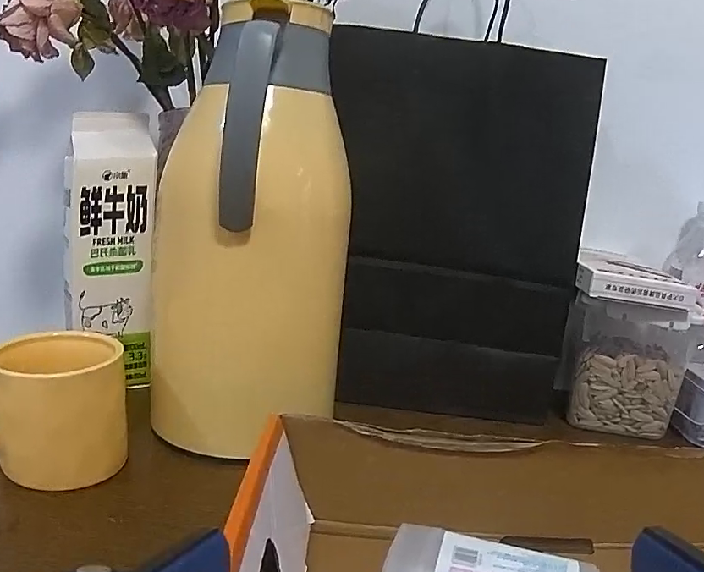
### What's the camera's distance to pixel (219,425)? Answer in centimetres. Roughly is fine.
41 centimetres from the camera.

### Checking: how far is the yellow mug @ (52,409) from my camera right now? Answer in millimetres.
I'd say 341 millimetres.

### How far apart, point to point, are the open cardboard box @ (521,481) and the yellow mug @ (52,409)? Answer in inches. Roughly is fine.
Just about 11 inches.

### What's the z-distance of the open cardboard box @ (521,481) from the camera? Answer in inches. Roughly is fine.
It's roughly 13 inches from the lens.

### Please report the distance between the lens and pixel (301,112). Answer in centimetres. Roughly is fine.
It's 40 centimetres away.

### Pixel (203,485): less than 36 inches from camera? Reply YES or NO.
YES.

